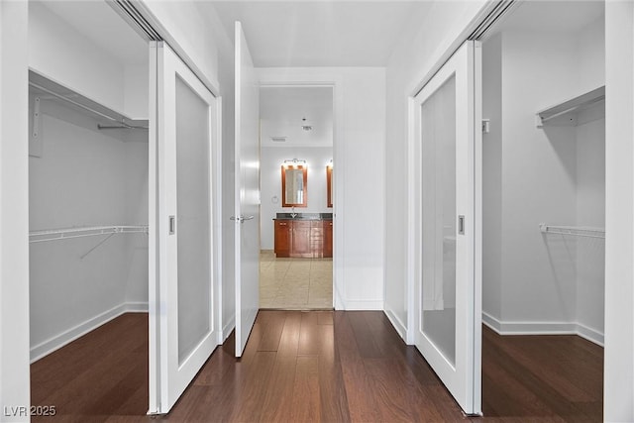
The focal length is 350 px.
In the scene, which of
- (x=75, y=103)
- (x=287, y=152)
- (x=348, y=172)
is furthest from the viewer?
(x=287, y=152)

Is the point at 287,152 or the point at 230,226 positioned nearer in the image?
the point at 230,226

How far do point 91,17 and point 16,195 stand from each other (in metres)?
1.79

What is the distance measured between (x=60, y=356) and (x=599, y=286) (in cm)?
367

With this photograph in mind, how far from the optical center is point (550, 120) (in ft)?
8.66

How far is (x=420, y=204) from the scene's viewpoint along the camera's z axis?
2422 mm

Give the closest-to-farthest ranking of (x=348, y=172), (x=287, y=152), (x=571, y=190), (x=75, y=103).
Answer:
1. (x=75, y=103)
2. (x=571, y=190)
3. (x=348, y=172)
4. (x=287, y=152)

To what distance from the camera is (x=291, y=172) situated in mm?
8273

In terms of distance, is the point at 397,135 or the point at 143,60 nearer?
the point at 143,60

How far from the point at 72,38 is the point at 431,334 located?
2.93 m

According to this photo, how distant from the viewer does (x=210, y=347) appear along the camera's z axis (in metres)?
2.35

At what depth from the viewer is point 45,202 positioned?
2.18m

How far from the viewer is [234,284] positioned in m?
2.94

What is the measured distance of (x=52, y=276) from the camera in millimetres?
2256

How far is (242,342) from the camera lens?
2.32 meters

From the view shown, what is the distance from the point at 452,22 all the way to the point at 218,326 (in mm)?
2406

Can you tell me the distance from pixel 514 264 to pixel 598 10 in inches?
72.8

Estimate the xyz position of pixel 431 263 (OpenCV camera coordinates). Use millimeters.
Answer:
(736, 332, 2230)

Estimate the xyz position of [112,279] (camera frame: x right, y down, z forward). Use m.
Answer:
(-1.57, 0.53, 2.67)

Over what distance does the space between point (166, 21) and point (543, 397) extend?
8.65 ft

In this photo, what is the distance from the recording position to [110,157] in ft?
8.49

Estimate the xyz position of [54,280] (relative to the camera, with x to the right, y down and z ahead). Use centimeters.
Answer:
(-172, 46, 228)

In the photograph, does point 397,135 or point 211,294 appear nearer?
point 211,294
